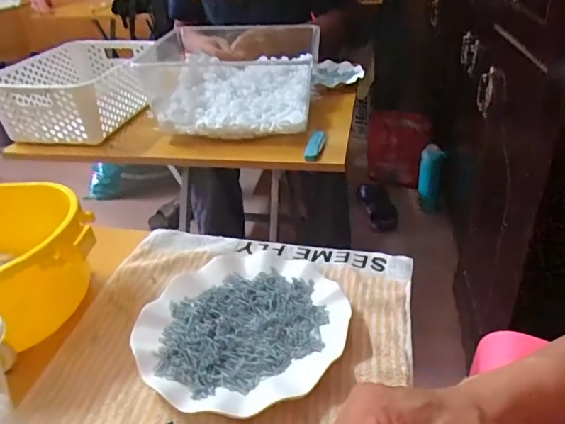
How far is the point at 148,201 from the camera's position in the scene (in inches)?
64.85

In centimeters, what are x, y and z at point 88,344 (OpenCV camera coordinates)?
(-18.0, 12.3, 45.3)

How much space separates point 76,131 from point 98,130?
0.116ft

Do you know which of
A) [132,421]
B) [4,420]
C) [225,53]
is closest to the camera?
[4,420]

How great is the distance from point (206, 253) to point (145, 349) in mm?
156

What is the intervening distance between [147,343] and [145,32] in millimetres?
1999

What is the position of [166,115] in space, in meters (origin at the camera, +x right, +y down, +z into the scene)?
(-0.202, -0.171, 0.830)

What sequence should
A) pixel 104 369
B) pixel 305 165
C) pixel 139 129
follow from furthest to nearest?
1. pixel 139 129
2. pixel 305 165
3. pixel 104 369

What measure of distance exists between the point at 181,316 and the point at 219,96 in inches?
21.66

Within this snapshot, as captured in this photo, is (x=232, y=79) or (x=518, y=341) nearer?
(x=518, y=341)

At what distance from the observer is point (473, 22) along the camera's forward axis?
1069mm

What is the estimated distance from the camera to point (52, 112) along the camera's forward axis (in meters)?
0.806

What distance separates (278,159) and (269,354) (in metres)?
0.421

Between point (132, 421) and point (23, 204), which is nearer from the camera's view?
point (132, 421)

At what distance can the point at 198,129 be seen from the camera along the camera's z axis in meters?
0.812

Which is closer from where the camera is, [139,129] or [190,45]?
[139,129]

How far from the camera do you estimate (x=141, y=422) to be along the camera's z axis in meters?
0.377

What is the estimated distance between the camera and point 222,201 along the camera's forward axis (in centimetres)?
121.6

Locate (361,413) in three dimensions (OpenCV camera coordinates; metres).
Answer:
(0.044, 0.112, 0.260)

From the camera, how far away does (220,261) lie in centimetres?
50.1

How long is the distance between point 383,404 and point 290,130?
1.956 feet

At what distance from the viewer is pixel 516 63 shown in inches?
30.30

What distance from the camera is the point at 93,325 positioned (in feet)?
1.549
